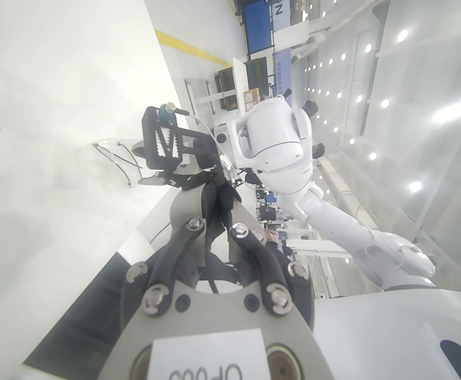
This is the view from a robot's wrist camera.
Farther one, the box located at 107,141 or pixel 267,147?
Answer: box located at 107,141
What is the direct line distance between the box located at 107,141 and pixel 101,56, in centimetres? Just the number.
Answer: 15.9
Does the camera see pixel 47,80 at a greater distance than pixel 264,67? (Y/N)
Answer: N.
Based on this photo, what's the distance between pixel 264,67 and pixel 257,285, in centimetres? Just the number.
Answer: 354.1
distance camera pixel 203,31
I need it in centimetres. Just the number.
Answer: 246.2
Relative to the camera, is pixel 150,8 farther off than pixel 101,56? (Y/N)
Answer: Y.
